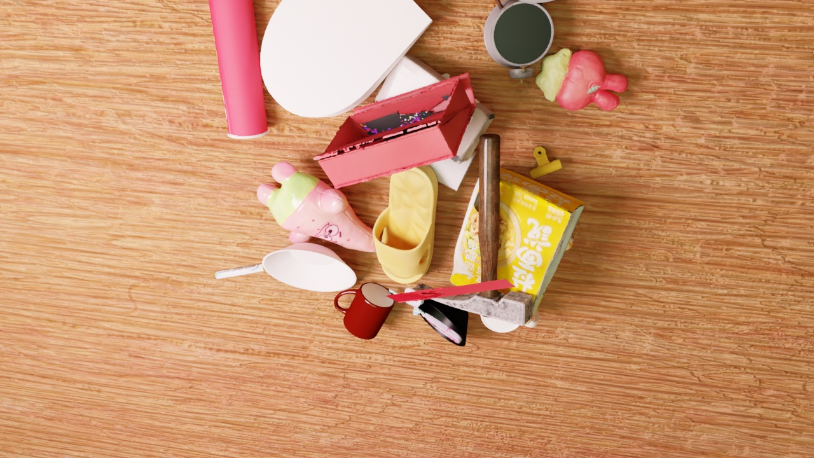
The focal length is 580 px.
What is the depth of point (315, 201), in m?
0.988
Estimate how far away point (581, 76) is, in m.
0.870
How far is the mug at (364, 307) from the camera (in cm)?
111.6
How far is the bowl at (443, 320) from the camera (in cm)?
109.0
